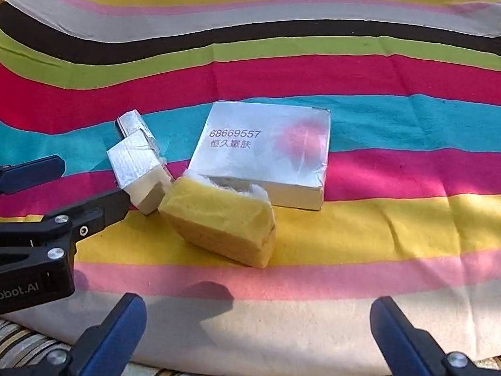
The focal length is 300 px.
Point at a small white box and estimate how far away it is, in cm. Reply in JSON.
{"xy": [271, 146], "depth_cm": 18.3}
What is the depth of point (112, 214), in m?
0.145
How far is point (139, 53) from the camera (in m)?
0.319
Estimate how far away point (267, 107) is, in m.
0.198
